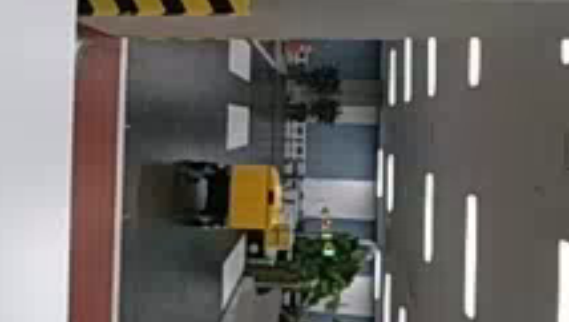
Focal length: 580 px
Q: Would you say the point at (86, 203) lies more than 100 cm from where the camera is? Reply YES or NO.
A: YES
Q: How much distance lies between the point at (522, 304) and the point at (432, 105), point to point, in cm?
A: 411.9 cm
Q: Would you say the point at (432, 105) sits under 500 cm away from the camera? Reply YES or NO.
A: NO
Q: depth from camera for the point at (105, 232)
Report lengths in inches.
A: 115.8 in
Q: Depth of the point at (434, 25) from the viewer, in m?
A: 2.485 m
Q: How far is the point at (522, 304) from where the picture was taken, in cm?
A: 509.2 cm
